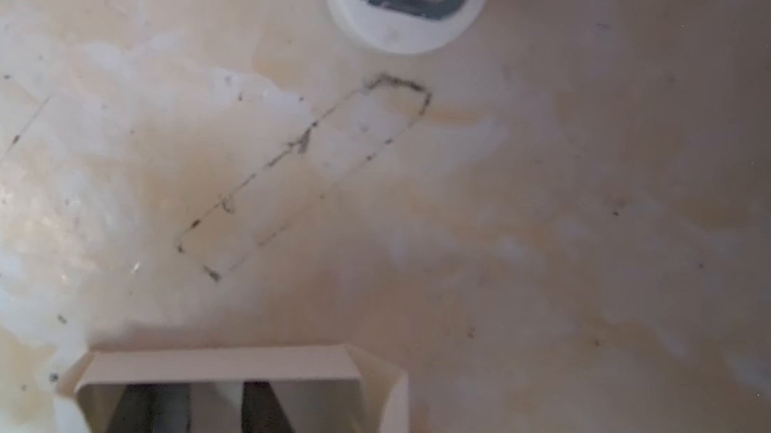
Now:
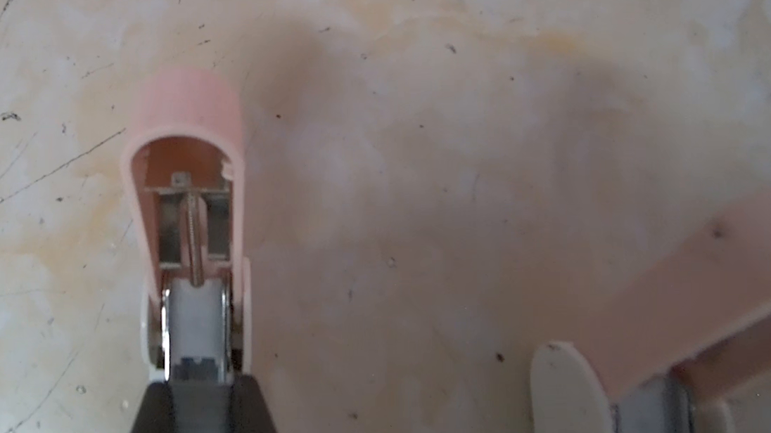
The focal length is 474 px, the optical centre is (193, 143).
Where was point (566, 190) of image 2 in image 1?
out of view
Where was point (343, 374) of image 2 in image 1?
out of view
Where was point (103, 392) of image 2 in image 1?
out of view
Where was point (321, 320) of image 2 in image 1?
out of view
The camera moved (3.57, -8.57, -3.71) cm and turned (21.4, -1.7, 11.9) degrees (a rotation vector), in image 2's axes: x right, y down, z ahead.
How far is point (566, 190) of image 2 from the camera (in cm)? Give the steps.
Same point in image 1: out of view, so can't triangulate
Depth by eye ~ 13.7 cm
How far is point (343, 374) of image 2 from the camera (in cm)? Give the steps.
Same point in image 1: out of view, so can't triangulate
Depth by eye ~ 13.2 cm
